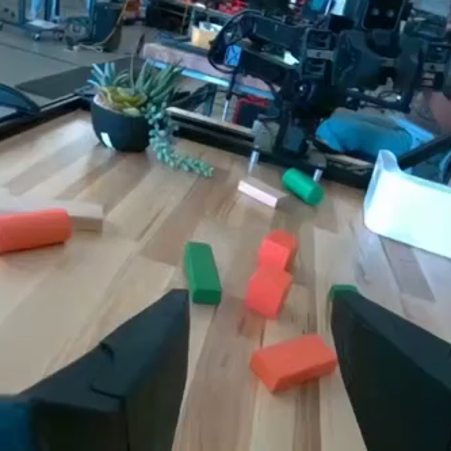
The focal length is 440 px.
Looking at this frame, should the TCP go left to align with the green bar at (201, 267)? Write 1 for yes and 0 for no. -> 1
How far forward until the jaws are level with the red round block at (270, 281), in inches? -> 9.3
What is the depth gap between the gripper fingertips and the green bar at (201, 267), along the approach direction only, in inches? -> 10.2
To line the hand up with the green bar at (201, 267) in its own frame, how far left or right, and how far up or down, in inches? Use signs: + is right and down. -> (-1.4, 4.1)
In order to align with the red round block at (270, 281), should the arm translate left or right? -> right
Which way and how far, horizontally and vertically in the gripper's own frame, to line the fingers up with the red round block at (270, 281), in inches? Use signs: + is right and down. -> (0.9, 4.2)
